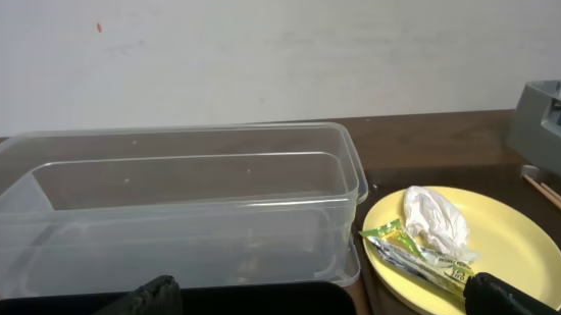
Q: Poking the white tissue so it moves away from the image's vertical centre line: left or right side?
A) right B) left
A: B
Q: If the wrist camera were remounted upside down, on which side of the white tissue would the gripper show up in its photos, right or left?
A) left B) right
A: B
